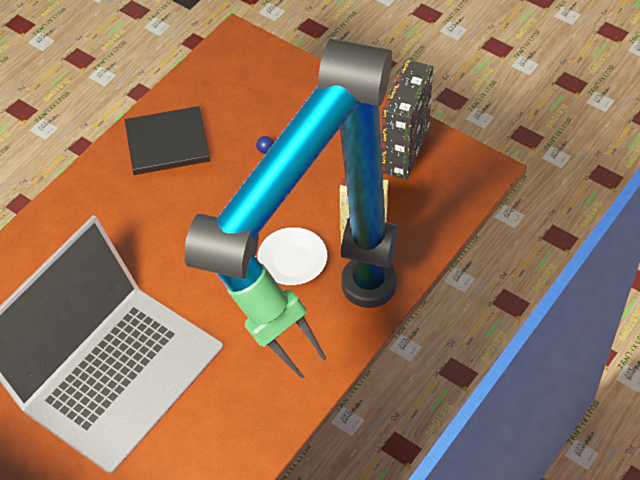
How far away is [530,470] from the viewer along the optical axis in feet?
9.411

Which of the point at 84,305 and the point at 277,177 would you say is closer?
the point at 277,177

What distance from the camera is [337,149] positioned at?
273.6 centimetres

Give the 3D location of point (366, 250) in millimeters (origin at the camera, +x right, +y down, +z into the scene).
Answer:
(89, 20, 2356)

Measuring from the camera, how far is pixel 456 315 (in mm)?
3393

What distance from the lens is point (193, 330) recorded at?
2.460 metres

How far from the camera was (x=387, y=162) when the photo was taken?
2.656 m

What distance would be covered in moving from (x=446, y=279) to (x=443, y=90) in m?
0.716

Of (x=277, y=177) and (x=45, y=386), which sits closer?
(x=277, y=177)

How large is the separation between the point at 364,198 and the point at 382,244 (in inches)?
8.04

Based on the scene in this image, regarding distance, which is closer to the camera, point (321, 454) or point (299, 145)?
point (299, 145)

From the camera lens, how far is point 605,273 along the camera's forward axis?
2.391 meters

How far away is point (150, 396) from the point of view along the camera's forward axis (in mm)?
2376

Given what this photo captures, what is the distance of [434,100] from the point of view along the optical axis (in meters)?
3.851

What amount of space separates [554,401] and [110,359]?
37.67 inches

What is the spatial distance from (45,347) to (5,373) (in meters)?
0.096

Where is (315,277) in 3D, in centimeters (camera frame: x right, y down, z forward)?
(-0.9, 7.8, 254.0)
